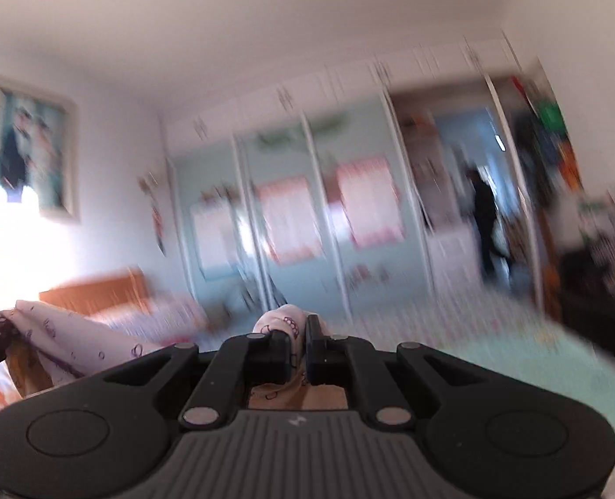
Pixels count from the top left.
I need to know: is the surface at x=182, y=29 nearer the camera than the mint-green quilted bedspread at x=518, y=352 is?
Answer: nope
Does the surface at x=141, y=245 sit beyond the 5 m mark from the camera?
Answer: nope
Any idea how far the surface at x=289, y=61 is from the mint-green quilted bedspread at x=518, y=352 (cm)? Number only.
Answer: 264.2
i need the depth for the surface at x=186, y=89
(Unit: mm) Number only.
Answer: 2564
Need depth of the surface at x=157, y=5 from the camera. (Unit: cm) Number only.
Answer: 152.9
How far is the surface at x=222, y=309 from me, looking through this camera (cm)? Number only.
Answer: 273.3
